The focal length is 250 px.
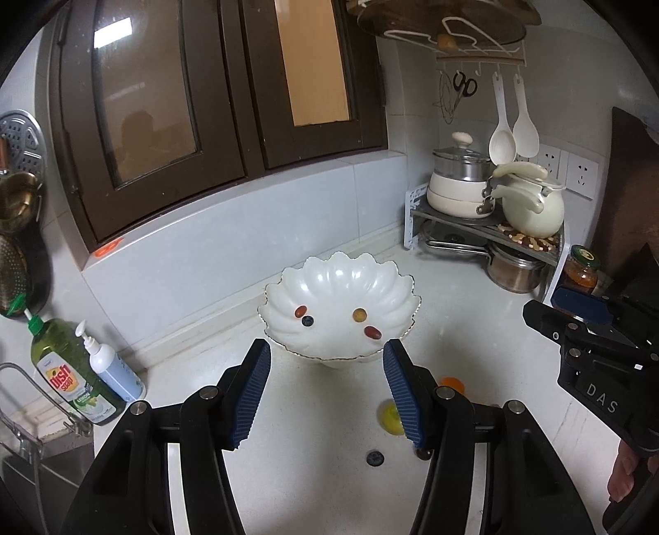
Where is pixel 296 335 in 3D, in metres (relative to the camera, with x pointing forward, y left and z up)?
(0.452, 0.055, -0.102)

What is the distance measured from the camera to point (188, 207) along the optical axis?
1.331ft

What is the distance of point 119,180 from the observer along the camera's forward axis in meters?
0.33

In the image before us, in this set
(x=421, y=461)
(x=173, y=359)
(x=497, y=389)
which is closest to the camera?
(x=421, y=461)

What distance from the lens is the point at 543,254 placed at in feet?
1.20

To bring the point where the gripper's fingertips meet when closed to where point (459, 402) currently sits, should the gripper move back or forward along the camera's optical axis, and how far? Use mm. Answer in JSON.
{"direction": "back", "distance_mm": 63}

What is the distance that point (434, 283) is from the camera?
0.54m

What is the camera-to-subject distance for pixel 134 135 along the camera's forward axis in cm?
30.7

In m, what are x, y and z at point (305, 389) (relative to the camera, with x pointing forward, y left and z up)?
(0.370, 0.034, -0.173)

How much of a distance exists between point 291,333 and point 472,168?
1.649ft

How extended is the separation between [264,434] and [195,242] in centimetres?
33.7

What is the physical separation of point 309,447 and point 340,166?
20.83 inches

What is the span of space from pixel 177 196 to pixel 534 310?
21.10 inches

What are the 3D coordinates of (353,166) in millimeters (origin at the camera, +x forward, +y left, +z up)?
(519, -58, 249)

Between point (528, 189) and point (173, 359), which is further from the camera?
point (173, 359)

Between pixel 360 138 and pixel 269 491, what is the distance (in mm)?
736

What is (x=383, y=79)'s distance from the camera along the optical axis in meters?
0.50

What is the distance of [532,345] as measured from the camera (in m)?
0.35

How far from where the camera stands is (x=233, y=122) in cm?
40.1

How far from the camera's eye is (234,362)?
427 mm

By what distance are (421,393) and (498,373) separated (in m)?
0.38

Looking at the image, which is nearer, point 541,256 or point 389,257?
point 541,256

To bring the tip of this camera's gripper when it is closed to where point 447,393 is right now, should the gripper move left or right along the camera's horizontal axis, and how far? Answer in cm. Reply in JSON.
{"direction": "right", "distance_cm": 4.1}

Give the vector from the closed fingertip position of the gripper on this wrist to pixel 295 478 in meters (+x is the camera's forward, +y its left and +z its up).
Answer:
(0.123, 0.040, -0.225)

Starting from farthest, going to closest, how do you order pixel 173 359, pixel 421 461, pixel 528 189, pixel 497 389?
pixel 173 359, pixel 528 189, pixel 497 389, pixel 421 461

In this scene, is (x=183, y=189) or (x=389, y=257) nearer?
(x=183, y=189)

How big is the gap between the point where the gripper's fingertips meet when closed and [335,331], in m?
0.33
